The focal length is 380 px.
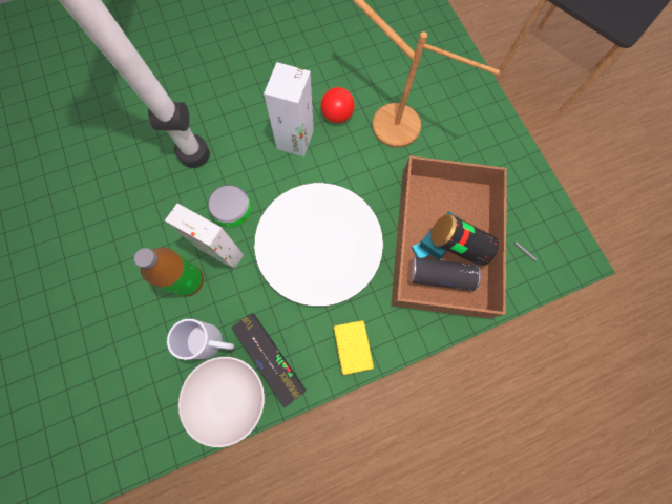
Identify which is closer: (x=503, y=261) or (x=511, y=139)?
(x=503, y=261)

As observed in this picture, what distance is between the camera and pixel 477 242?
0.717 metres

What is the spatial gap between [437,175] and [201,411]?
0.673 meters

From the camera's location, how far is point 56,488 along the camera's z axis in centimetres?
67.4

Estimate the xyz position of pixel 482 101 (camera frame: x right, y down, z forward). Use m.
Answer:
(0.349, -0.359, 0.908)

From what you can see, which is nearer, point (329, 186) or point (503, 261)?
point (503, 261)

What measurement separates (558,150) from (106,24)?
2.029 meters

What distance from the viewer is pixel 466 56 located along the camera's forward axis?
94.2 centimetres

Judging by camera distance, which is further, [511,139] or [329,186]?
[511,139]

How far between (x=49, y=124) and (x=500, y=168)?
997 millimetres

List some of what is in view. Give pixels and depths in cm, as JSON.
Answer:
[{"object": "box", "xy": [205, 235], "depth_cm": 62.1}, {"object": "can", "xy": [444, 274], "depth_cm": 73.7}, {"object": "mug", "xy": [193, 338], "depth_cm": 74.4}, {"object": "sponge", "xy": [353, 348], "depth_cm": 71.8}]

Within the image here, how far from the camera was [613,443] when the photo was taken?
61.69 inches

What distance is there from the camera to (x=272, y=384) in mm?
690

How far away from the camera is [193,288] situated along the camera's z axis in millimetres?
742

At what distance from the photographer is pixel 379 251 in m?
0.779

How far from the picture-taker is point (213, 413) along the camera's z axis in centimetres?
70.8

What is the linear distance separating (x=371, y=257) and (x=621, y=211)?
5.564ft

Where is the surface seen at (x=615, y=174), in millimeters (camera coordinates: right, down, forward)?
(1392, -384, 1894)
